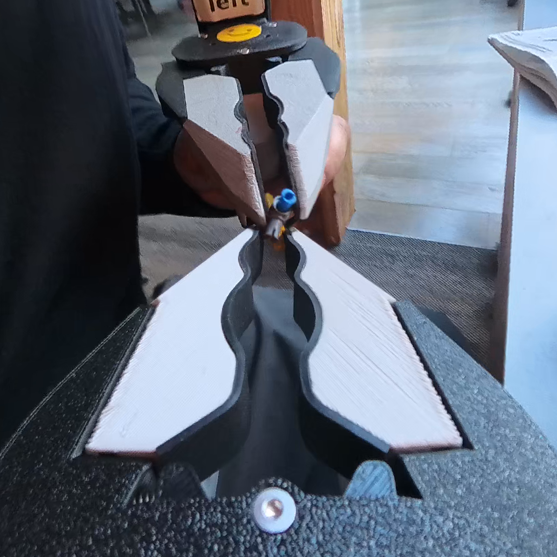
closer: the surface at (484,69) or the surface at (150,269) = the surface at (150,269)
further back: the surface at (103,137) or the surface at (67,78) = the surface at (103,137)
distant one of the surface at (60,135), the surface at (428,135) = the surface at (428,135)
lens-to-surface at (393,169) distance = 1.5 meters
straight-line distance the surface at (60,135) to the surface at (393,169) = 1.4 meters
